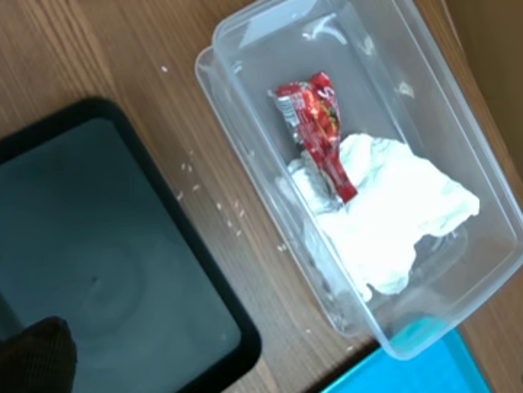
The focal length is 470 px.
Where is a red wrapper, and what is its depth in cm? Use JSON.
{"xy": [308, 105], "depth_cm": 46.6}
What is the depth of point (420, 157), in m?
0.518
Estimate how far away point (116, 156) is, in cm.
42.4
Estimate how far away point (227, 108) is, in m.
0.460
